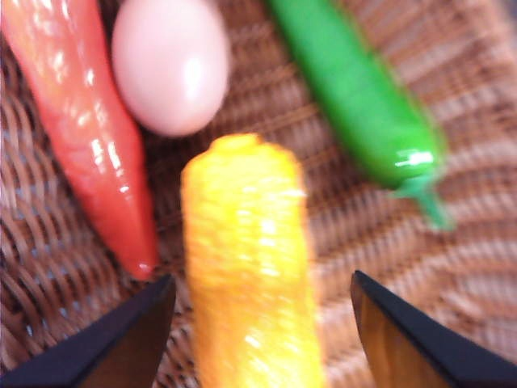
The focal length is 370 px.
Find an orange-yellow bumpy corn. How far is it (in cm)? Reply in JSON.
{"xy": [251, 267], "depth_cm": 11.6}
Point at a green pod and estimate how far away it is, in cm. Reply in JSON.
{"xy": [363, 106], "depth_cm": 14.2}
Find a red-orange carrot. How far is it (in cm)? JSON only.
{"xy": [90, 121], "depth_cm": 13.2}
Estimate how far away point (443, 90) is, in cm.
14.4
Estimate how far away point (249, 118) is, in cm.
16.9
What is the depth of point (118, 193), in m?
0.138
